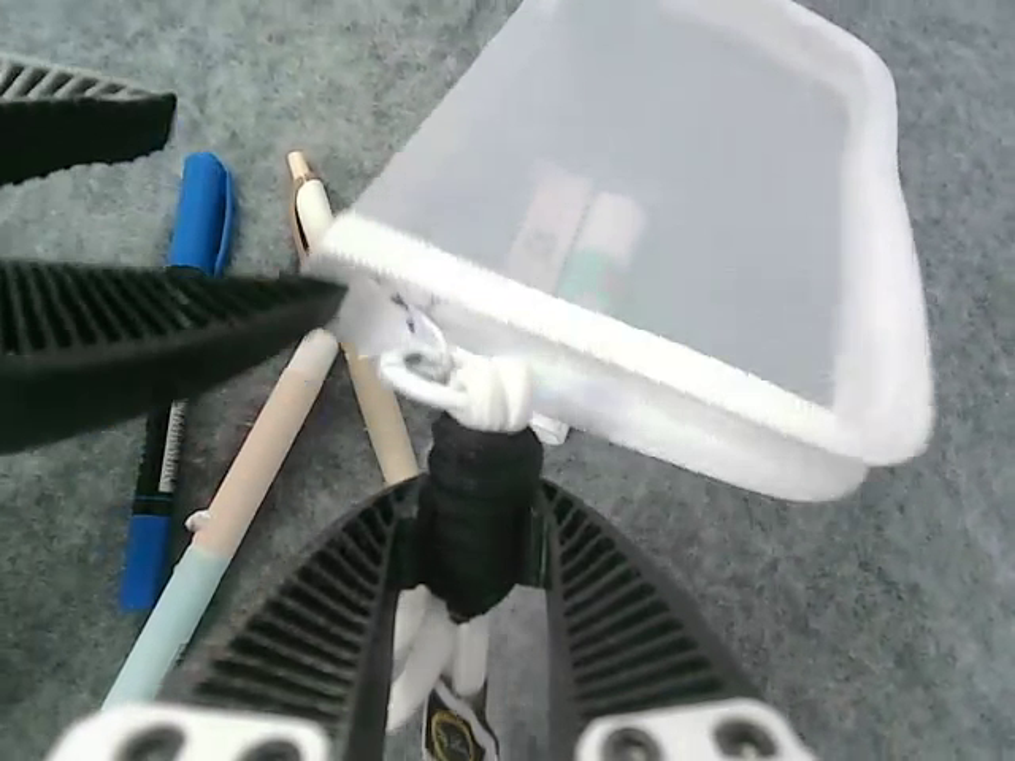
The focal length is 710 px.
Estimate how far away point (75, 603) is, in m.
0.200
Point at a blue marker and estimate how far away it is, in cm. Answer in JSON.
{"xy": [206, 210], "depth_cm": 22.9}
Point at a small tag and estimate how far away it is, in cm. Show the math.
Position in the image: (455, 730)
Endpoints: (425, 719), (486, 719)
Size in the image = 486 - 425 = 61 px
Actual size ≈ 1.1 cm
Distance from the camera = focal length × actual size / size in the image = 710 × 1.1 / 61 = 12.8 cm
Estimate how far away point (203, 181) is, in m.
0.231
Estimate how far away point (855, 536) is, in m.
0.228
